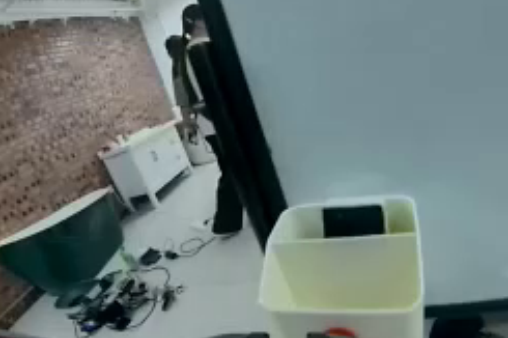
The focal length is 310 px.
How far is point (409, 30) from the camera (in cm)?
19.8
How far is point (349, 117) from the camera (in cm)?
23.7
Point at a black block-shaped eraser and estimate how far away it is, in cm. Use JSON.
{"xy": [355, 216], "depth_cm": 26.3}
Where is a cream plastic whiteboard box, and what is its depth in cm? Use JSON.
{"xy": [341, 278], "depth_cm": 24.4}
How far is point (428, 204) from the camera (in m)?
0.25
